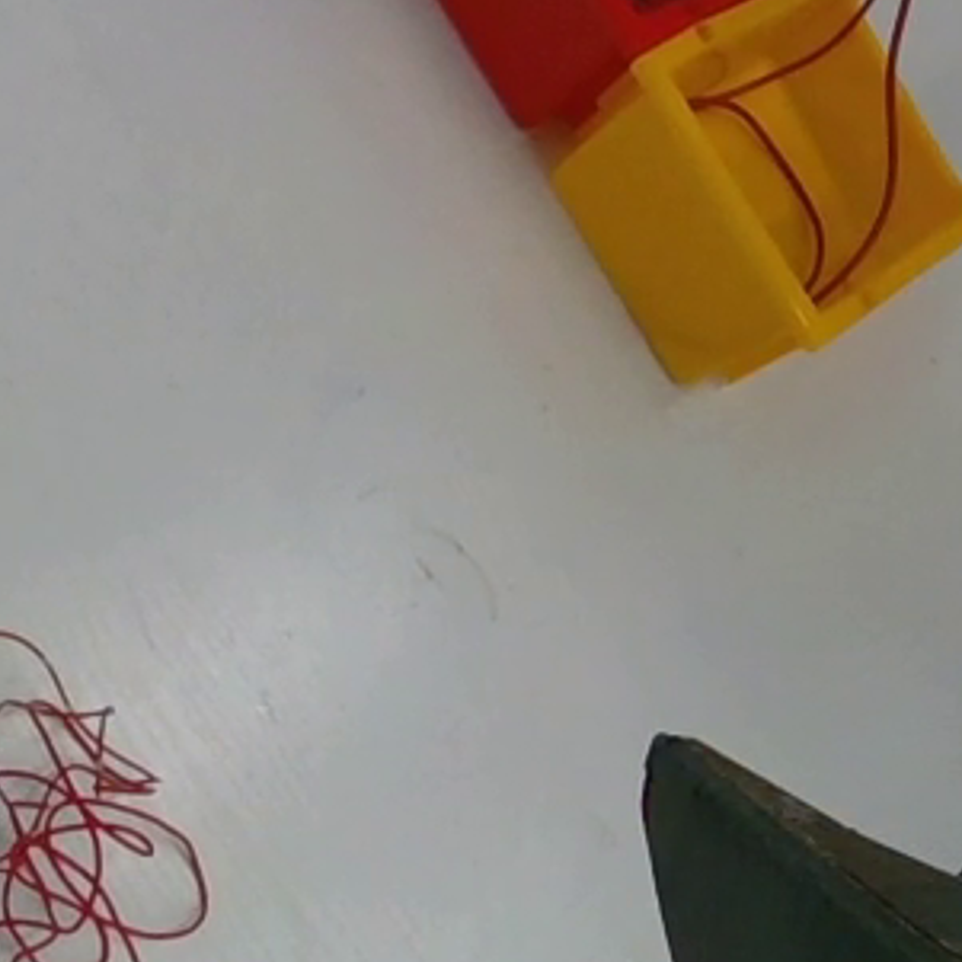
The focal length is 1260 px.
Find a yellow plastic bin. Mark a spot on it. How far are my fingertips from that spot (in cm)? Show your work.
Where the fingertips would meet: at (313, 764), depth ≈ 14.9 cm
Yellow plastic bin: at (685, 202), depth ≈ 44.5 cm
Forward = object depth − fingertip depth = 44.5 − 14.9 = 29.6 cm
Right of the fingertips ≈ 12.9 cm
Down from the fingertips ≈ -16.6 cm
Distance = √(forward² + right² + down²) = √(29.6² + 12.9² + (-16.6)²) = 36.3 cm
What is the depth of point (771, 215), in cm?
53.9
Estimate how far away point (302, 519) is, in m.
0.434
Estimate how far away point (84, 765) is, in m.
0.392
